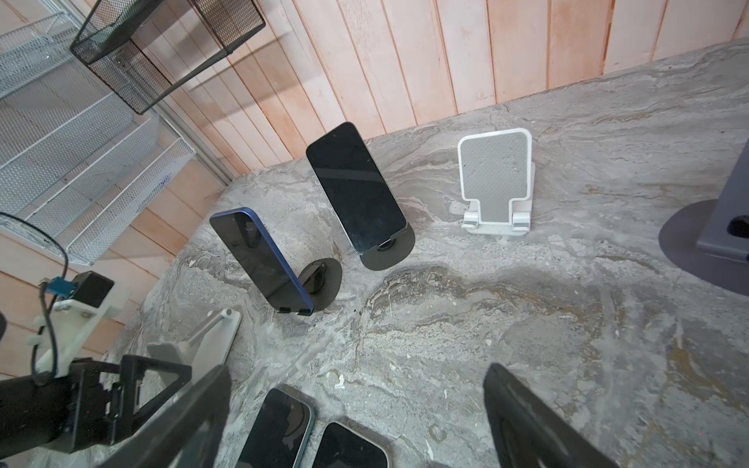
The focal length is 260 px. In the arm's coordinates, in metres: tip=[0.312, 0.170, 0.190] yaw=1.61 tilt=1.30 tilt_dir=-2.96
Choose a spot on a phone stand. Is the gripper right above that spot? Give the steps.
Phone stand: pixel (497, 169)
Spot straight below the gripper: (456, 450)
Error right in the image ≈ 0.112 m
Error up in the image ≈ 0.196 m
Image right, in the arm's axes = (cos(yaw), sin(yaw)) = (cos(1.61), sin(1.61)) = (-0.039, 0.999)
Image up, in the arm's axes = (-sin(yaw), cos(yaw)) = (-0.999, -0.039)
Move = error right · image right + error up · image up = 0.112 · (-0.039, 0.999) + 0.196 · (-0.999, -0.039) = (-0.200, 0.104) m
Target = tip + move = (0.312, 0.170) + (-0.200, 0.104) = (0.112, 0.274) m
Distance to move = √((-0.200)² + 0.104²) = 0.225 m
Lined up (within 0.02 m)? 0.225 ≥ 0.02, so no
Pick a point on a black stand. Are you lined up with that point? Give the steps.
Black stand: pixel (380, 257)
Spot straight below the gripper: (456, 450)
Error right in the image ≈ -0.046 m
Error up in the image ≈ 0.198 m
Image right, in the arm's axes = (cos(yaw), sin(yaw)) = (cos(1.61), sin(1.61)) = (-0.039, 0.999)
Image up, in the arm's axes = (-sin(yaw), cos(yaw)) = (-0.999, -0.039)
Move = error right · image right + error up · image up = -0.046 · (-0.039, 0.999) + 0.198 · (-0.999, -0.039) = (-0.196, -0.054) m
Target = tip + move = (0.312, 0.170) + (-0.196, -0.054) = (0.116, 0.116) m
Distance to move = √((-0.196)² + (-0.054)²) = 0.203 m
Lined up (within 0.02 m)? 0.203 ≥ 0.02, so no
